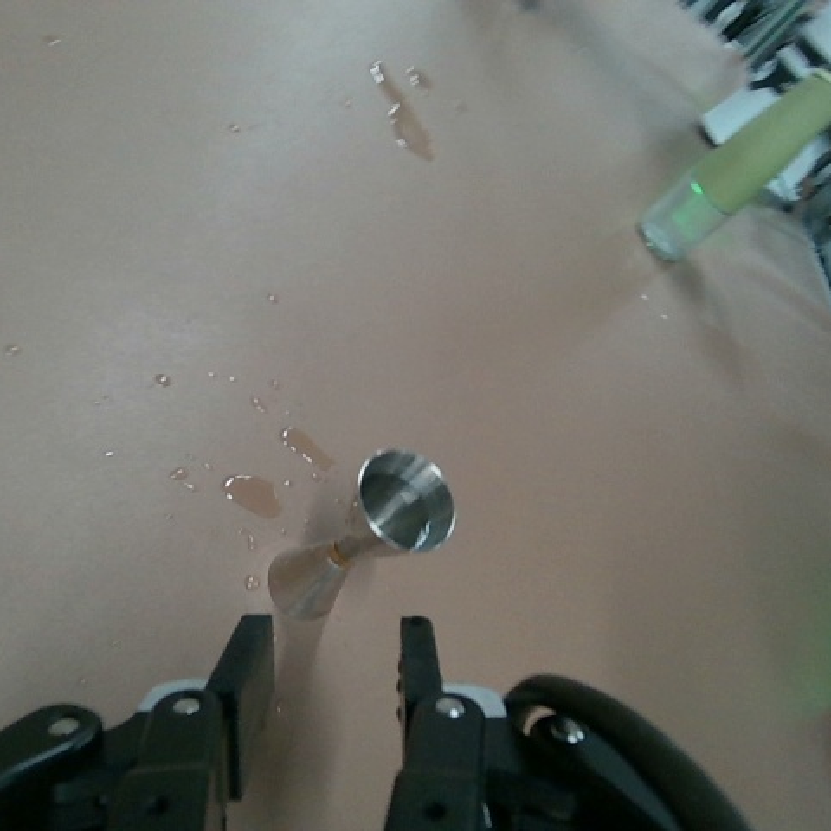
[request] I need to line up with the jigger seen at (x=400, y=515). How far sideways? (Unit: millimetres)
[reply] 20 to the right
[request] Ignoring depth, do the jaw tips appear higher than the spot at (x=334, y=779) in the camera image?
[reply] Yes
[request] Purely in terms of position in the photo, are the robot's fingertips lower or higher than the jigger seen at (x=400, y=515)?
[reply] Lower
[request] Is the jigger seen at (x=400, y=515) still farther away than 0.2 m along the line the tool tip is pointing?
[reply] No
